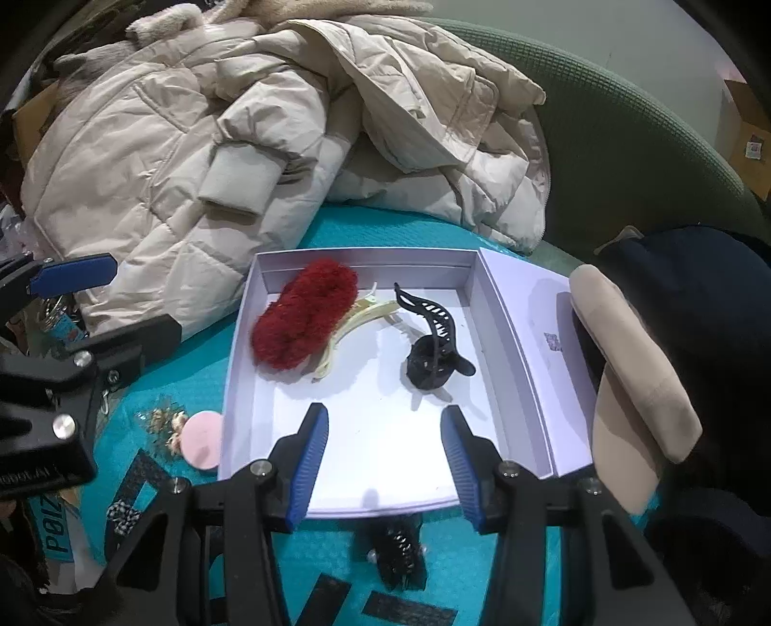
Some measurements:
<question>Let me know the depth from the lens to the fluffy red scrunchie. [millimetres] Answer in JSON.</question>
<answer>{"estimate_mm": 223}</answer>
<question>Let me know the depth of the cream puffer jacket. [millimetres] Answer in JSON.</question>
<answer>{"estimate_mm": 232}</answer>
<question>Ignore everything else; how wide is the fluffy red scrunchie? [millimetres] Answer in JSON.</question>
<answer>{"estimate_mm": 53}</answer>
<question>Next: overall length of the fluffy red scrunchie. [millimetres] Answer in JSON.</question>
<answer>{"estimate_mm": 105}</answer>
